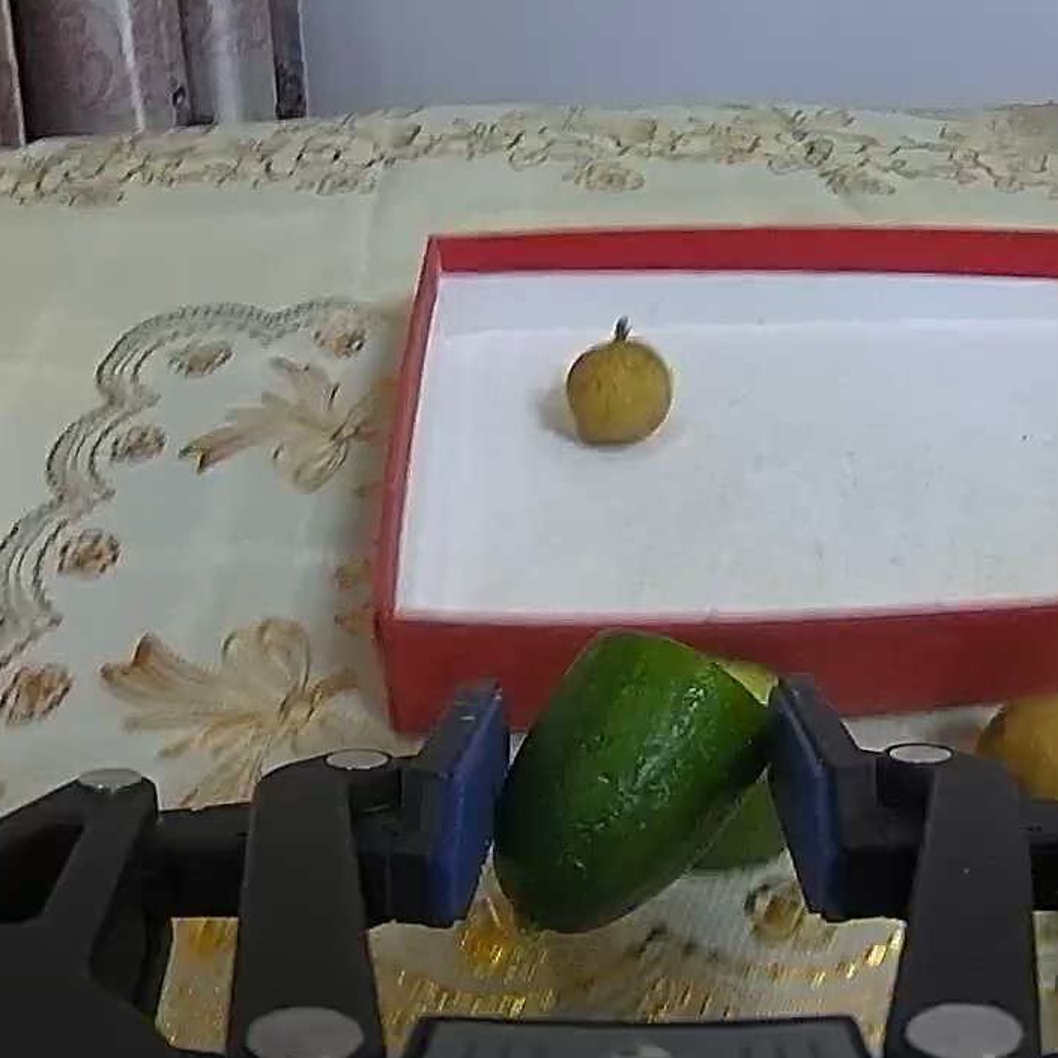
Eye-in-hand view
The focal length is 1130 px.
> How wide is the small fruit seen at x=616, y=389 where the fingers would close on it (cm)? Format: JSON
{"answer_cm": 3.1}
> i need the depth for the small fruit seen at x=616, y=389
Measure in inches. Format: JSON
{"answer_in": 12.1}
